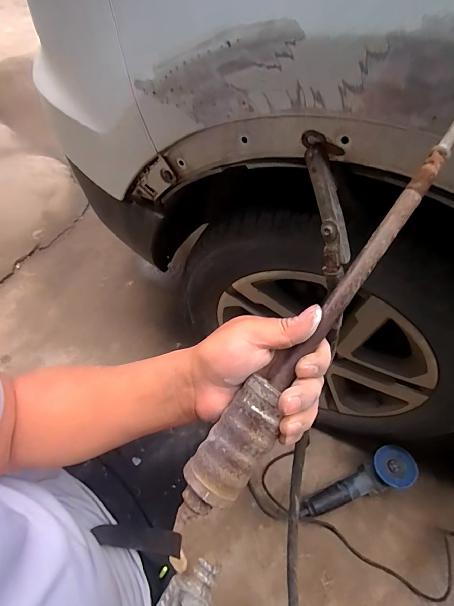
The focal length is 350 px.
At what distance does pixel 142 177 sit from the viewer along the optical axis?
62.1 centimetres

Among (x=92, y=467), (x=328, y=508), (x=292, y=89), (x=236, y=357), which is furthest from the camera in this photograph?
(x=328, y=508)

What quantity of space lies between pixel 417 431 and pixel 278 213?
0.62 meters

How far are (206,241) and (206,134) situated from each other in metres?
0.27

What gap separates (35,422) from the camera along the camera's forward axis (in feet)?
1.11

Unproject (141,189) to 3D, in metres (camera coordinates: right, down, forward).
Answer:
(-0.157, -0.206, 0.645)

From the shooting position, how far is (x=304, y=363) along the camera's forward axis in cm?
28.2

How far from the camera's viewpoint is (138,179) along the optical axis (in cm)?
62.8

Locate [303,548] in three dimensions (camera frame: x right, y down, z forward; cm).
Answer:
(19.7, 63.4, 90.5)

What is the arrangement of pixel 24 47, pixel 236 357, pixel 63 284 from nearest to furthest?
pixel 236 357 → pixel 63 284 → pixel 24 47

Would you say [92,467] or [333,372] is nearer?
[92,467]

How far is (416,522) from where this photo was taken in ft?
3.15

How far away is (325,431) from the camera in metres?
1.04

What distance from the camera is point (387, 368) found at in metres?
0.72

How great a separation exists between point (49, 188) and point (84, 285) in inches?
22.36

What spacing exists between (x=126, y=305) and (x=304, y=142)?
39.31 inches

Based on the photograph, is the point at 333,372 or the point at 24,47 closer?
the point at 333,372

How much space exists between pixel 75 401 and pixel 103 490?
20.0 centimetres

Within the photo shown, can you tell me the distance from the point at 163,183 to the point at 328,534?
942 millimetres

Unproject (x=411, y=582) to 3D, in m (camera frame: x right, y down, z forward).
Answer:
(0.456, 0.691, 0.873)

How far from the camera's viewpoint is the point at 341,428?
982mm

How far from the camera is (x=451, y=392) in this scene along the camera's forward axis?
0.69 metres

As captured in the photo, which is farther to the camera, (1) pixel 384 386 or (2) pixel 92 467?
(1) pixel 384 386
